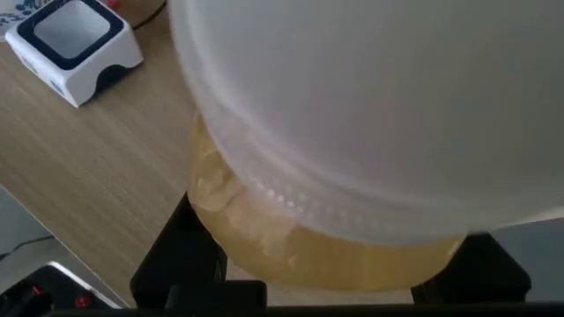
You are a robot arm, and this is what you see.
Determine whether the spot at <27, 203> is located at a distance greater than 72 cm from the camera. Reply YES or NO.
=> NO.
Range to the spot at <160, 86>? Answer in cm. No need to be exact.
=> 41
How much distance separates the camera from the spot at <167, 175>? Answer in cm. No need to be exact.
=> 36
